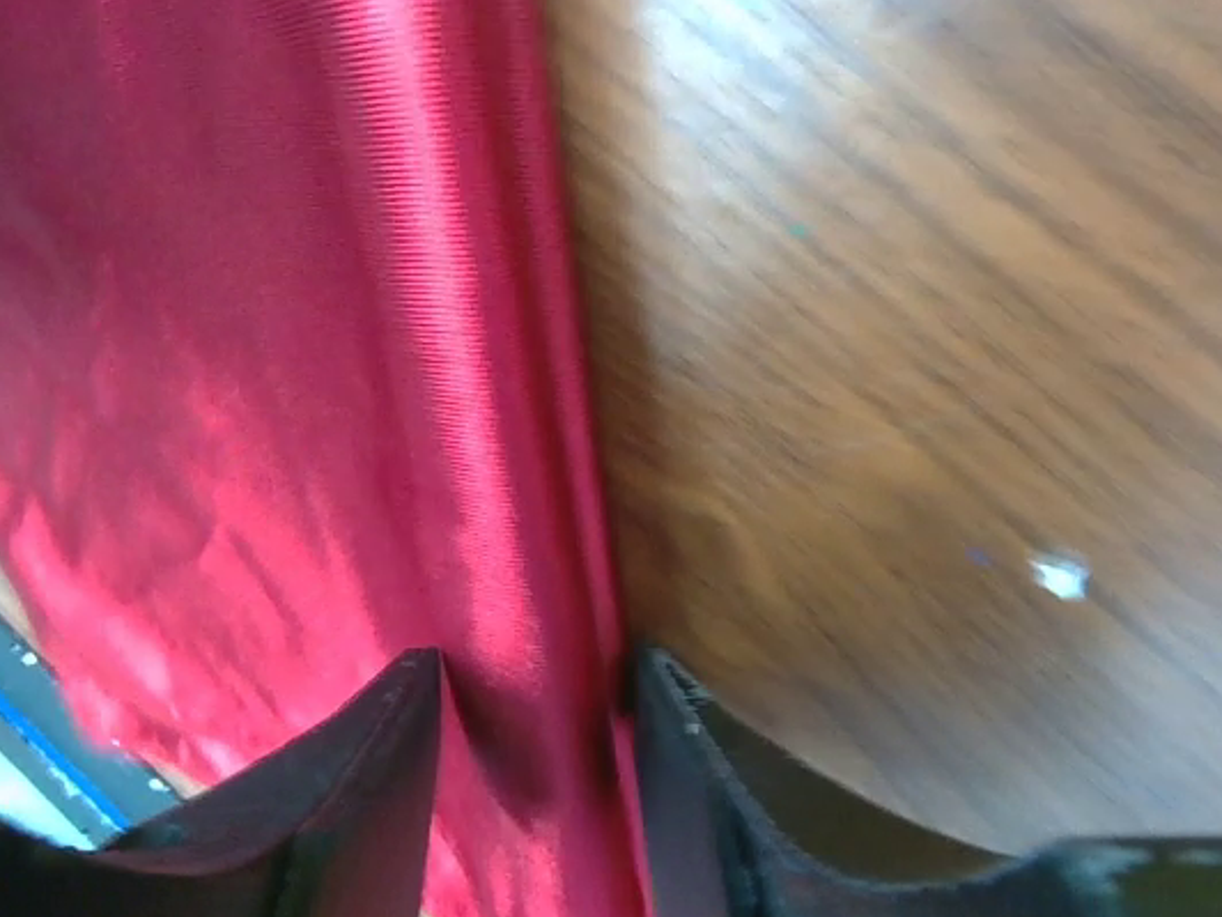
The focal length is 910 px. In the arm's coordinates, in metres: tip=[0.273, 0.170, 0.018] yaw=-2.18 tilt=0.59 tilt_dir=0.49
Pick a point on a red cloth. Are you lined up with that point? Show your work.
Red cloth: pixel (219, 313)
Spot straight below the gripper: (533, 665)
Gap right in the image ≈ -0.071 m
Gap up in the image ≈ 0.043 m
Image right, in the arm's axes = (cos(yaw), sin(yaw)) = (cos(-2.18), sin(-2.18)) = (-0.572, -0.820)
Image up, in the arm's axes = (-sin(yaw), cos(yaw)) = (0.820, -0.572)
Move = gap right * image right + gap up * image up = -0.071 * (-0.572, -0.820) + 0.043 * (0.820, -0.572) = (0.076, 0.034) m
Goal = tip + move = (0.273, 0.170) + (0.076, 0.034) = (0.349, 0.204) m
Distance to move = sqrt(0.076^2 + 0.034^2) = 0.083 m
Lined up (within 0.02 m)? 0.083 >= 0.02, so no
